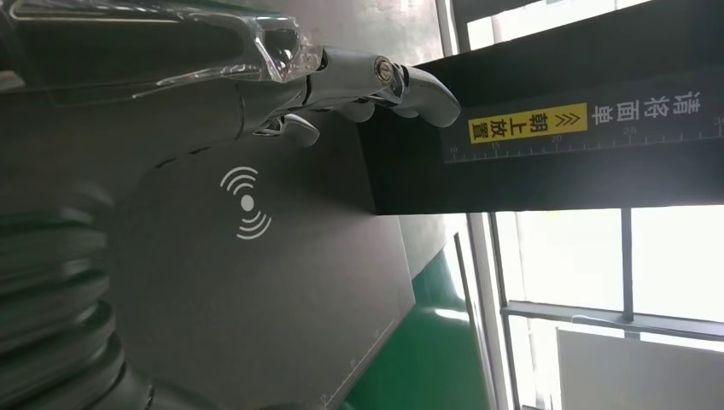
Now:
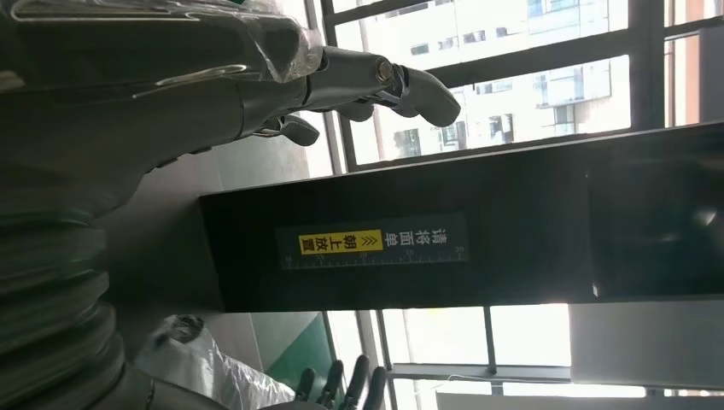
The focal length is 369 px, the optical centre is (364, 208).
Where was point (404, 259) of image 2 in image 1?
[620, 140]
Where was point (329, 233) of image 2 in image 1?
[510, 114]
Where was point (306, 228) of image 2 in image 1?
[481, 109]
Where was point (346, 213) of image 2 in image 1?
[536, 84]
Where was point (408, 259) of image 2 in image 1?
[627, 140]
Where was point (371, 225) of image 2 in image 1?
[574, 98]
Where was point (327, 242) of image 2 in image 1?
[506, 125]
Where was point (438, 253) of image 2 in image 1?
[680, 128]
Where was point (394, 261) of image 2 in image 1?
[602, 145]
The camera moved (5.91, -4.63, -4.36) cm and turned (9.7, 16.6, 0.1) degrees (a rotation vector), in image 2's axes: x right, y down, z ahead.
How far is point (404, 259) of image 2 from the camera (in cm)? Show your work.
Match in image 1: (620, 140)
Lens distortion: small
Without the rotation = (620, 140) rotated by (-9.7, -16.6, -0.1) degrees = (482, 208)
Parallax in x = 482 - 404 = 78 px
Pixels from centre = 482 - 364 = 118 px
Depth = (focal length · move right - pixels from centre · move ahead) / parallax = (369 · 5.91 - 118 · (-4.36)) / 78 = (2180.79 - (-514.48)) / 78 = 2695.27 / 78 = 34.6 cm
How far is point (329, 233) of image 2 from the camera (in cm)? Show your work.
Match in image 1: (510, 114)
Lens distortion: small
Without the rotation = (510, 114) rotated by (-9.7, -16.6, -0.1) degrees = (394, 183)
Parallax in x = 394 - 329 = 65 px
Pixels from centre = 394 - 364 = 30 px
Depth = (focal length · move right - pixels from centre · move ahead) / parallax = (369 · 5.91 - 30 · (-4.36)) / 65 = (2180.79 - (-130.8)) / 65 = 2311.59 / 65 = 35.6 cm
